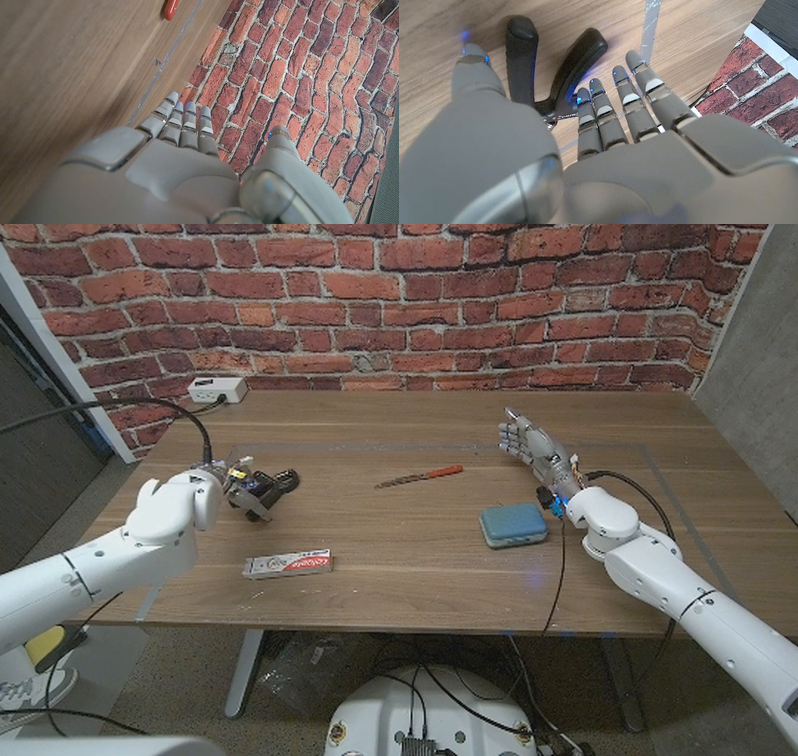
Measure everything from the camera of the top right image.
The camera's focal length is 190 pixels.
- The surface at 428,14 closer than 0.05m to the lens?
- Nope.
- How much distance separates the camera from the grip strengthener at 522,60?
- 13.0cm.
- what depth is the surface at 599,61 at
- 20.3cm.
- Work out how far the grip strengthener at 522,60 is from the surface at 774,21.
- 169.4cm.
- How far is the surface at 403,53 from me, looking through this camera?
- 10.8cm.
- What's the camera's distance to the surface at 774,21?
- 123.0cm.
